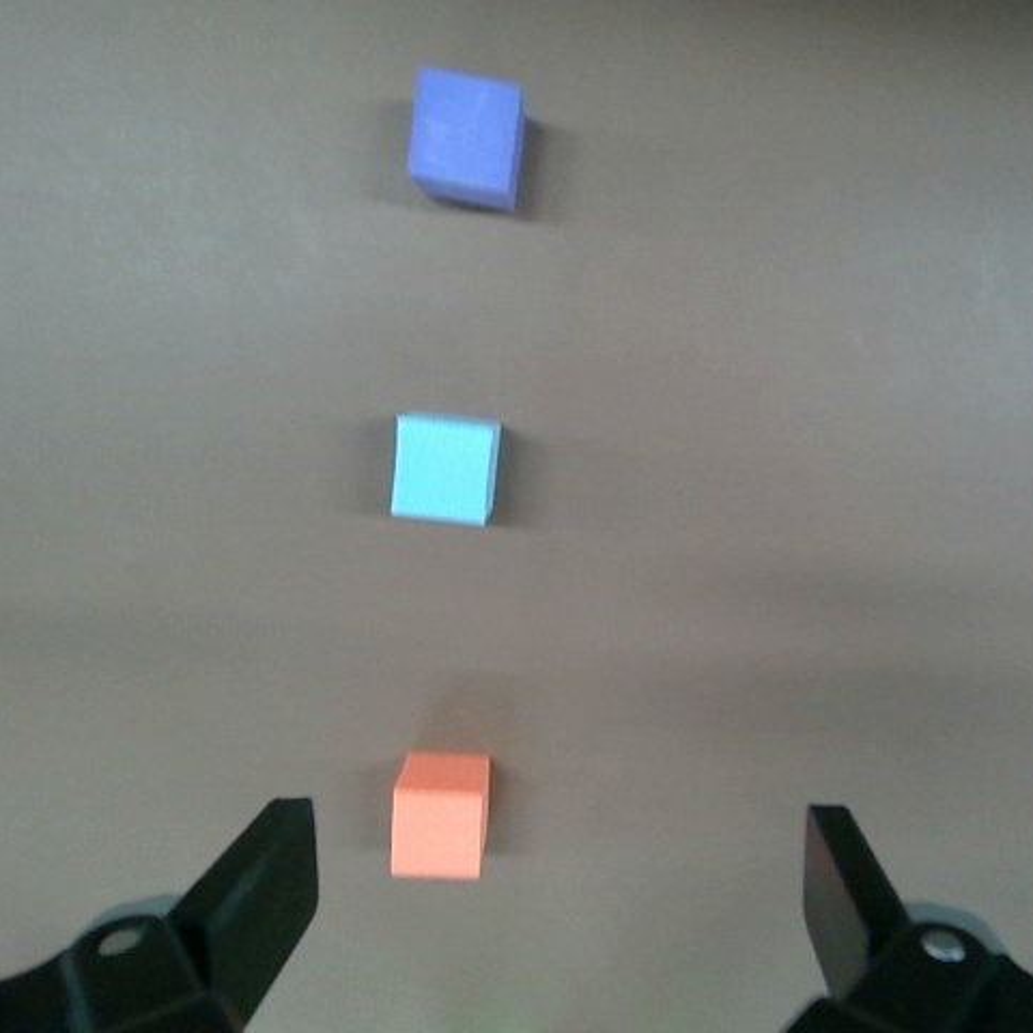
Input: Between the orange block at pixel [442, 786] and the blue block at pixel [468, 117], what's closest to the camera?
Output: blue block
Input: Does the orange block at pixel [442, 786] measure less than 100mm from side to side? True or false?
Output: true
Input: how far the orange block at pixel [442, 786] from the blue block at pixel [468, 117]
Answer in mm. Number only.
Output: 430
